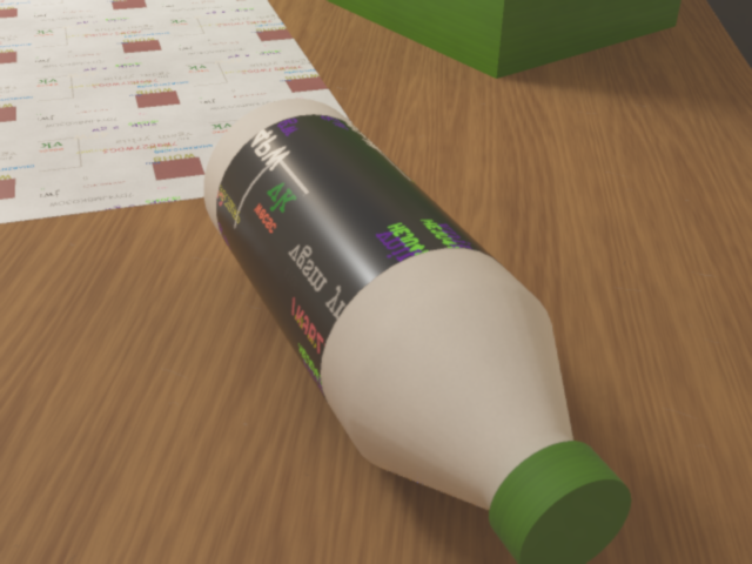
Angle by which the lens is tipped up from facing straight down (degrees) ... 56
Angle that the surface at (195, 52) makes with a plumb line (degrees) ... 90
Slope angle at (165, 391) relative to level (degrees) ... 0
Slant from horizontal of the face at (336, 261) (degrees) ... 39
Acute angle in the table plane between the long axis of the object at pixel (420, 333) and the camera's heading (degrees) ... 26
